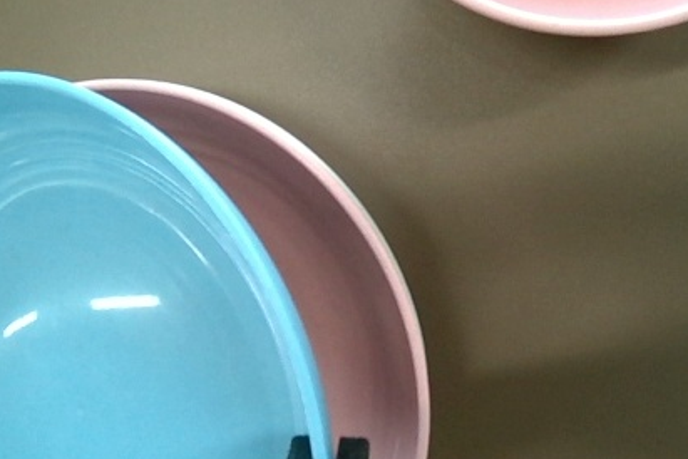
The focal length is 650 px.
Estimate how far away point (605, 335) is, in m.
0.22
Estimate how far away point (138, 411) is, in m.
0.18
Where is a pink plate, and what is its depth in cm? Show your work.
Position in the image: (357, 324)
Edge pixels: (180, 85), (429, 438)
Size in pixels = √((429 − 180)² + (438 − 85)²) = 432 px
Real size ≈ 13.6 cm
Distance from the camera = focal length × real size ÷ size in pixels = 650 × 13.6 ÷ 432 = 20.5 cm
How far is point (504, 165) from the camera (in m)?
0.21
